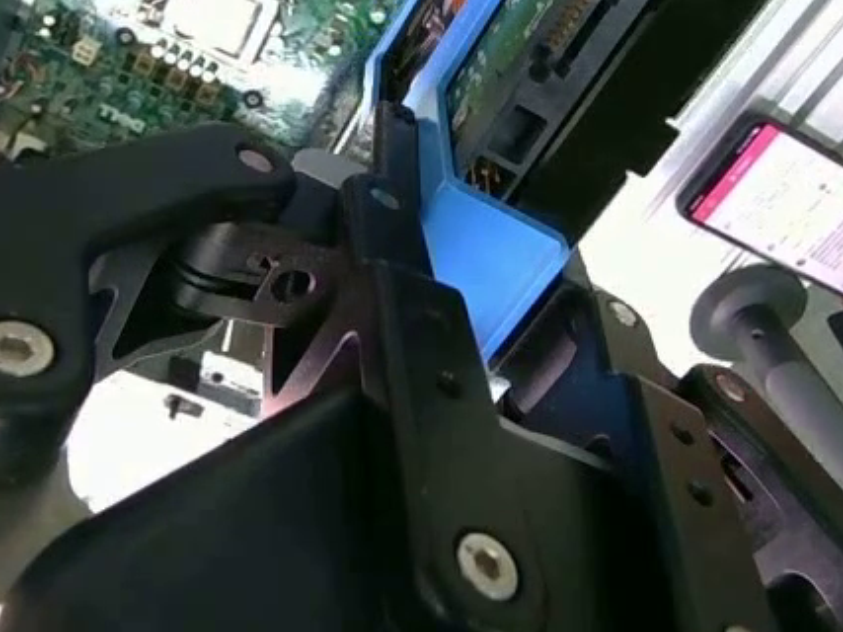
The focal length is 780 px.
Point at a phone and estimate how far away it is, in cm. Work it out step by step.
Pixel: (774, 192)
Endpoints: (777, 261), (836, 156)
Apparent span = √((836 − 777)² + (261 − 156)²) = 120 px
True span ≈ 7.7 cm
Distance from the camera = focal length × true span ÷ apparent span = 780 × 7.7 ÷ 120 = 50.0 cm
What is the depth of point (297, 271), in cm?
11.1
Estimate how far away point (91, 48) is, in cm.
41.4
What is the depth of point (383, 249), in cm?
10.5
